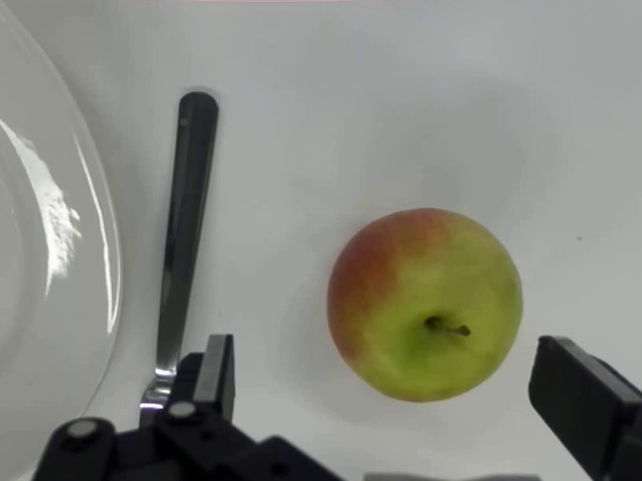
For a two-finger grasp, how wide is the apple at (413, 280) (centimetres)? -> about 6.5 cm
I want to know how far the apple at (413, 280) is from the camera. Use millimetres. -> about 174 mm
